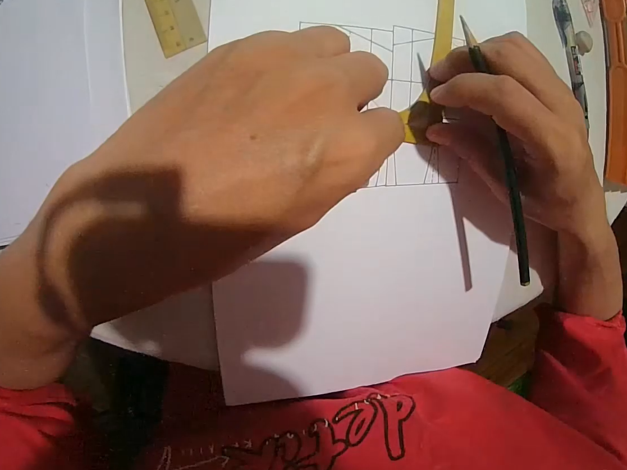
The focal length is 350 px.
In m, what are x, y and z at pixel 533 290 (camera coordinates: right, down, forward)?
(0.209, 0.057, 0.277)

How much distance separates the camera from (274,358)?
8.91 inches

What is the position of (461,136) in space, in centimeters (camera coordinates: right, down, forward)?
(8.9, -5.7, 18.7)

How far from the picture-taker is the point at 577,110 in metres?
0.141

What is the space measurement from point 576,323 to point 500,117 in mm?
255

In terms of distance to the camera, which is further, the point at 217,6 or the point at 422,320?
the point at 422,320

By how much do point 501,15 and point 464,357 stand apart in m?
0.278

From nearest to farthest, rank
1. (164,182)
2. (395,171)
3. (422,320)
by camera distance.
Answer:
(164,182) → (395,171) → (422,320)

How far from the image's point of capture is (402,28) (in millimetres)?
174

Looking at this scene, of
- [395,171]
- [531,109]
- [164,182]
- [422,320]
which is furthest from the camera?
[422,320]

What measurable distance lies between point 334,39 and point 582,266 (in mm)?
255

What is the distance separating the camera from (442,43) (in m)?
0.180

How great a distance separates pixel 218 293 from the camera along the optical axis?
20.1 centimetres

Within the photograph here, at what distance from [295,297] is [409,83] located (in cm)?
14.8

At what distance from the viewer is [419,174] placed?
0.207 metres

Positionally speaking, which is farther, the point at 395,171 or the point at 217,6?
the point at 395,171

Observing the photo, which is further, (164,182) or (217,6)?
(217,6)

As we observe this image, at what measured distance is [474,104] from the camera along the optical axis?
14.6cm

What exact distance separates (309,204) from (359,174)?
2.0 cm

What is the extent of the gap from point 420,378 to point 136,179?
260 millimetres

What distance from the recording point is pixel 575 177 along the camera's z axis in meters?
0.145

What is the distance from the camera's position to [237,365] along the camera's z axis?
220 mm

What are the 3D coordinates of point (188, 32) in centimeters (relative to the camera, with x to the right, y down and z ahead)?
(-6.6, -10.6, 15.1)
